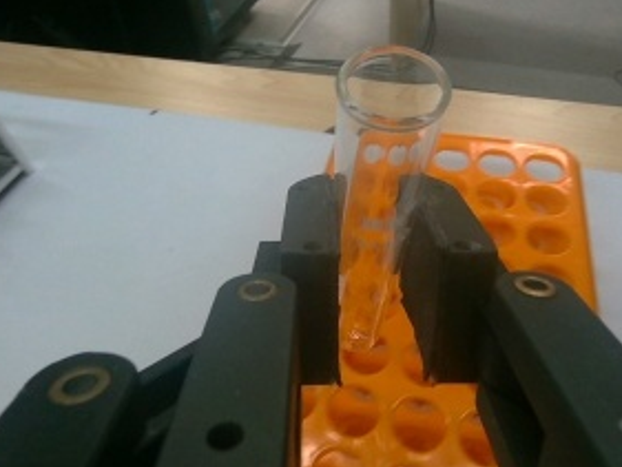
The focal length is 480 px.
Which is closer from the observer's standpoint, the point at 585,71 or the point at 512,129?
the point at 512,129

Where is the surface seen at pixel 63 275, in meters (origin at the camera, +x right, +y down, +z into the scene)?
(-0.142, 0.024, 0.282)

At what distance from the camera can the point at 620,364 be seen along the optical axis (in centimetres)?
5.6

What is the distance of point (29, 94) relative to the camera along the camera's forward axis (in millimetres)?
411

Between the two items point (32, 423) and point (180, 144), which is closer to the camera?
point (32, 423)

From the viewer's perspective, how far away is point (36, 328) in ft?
0.856

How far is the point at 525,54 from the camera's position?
1620 mm

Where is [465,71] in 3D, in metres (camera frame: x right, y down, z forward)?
(0.522, -0.544, 1.578)

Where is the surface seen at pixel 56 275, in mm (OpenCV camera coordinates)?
(-145, 24, 283)

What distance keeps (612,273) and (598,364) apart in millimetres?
228

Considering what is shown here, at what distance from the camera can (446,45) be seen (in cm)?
170.0

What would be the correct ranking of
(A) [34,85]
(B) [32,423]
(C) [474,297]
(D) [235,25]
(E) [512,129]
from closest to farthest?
1. (B) [32,423]
2. (C) [474,297]
3. (E) [512,129]
4. (A) [34,85]
5. (D) [235,25]

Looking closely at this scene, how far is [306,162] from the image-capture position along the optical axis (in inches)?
12.75

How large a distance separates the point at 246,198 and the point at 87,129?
154 mm

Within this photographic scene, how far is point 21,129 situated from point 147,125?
3.97 inches

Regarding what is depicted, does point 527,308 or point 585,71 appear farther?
point 585,71

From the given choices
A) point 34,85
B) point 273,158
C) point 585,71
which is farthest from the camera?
point 585,71

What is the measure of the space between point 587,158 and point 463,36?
159.5cm

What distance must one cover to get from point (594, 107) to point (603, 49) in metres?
1.567

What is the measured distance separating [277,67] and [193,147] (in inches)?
56.38

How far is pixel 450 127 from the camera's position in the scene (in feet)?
1.187

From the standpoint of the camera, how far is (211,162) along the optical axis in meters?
0.333

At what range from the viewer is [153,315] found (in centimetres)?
25.8
